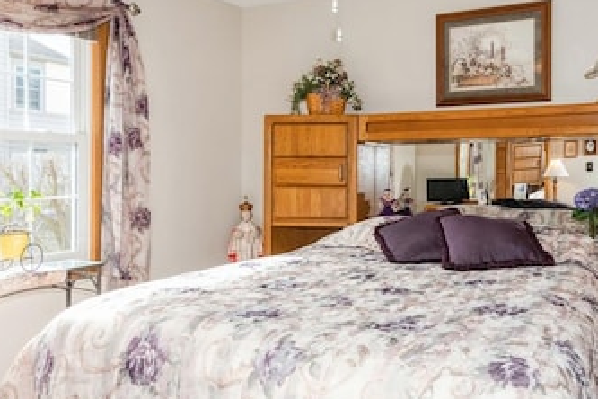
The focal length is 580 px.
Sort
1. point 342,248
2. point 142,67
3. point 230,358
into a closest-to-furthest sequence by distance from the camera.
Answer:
point 230,358 → point 342,248 → point 142,67

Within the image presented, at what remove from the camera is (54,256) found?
362 cm

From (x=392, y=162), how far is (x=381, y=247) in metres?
0.95

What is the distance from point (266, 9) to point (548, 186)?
2615 mm

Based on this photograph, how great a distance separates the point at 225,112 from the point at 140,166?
3.33 ft

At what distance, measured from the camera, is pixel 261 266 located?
9.01 feet

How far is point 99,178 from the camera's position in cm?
373

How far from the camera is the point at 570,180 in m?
3.07

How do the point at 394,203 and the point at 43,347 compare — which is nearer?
the point at 43,347

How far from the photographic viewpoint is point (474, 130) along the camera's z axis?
10.8 feet

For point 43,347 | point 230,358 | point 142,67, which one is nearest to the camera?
point 230,358

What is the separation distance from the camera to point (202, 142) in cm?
437

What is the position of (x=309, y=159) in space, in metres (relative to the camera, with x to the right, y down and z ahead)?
(0.09, -0.27, 3.86)

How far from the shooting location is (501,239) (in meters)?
2.60

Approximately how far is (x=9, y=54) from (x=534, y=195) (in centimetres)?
300

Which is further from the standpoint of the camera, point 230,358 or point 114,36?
point 114,36

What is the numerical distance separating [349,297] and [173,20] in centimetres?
277

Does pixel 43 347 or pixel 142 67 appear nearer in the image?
pixel 43 347

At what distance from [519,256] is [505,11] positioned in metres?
1.72

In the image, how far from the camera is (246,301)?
6.70 ft

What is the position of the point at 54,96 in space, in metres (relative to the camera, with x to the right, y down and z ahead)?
(-1.38, -0.61, 3.61)

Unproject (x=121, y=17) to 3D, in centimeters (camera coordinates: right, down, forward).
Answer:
(-104, -110, 365)

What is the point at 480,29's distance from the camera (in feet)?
11.6
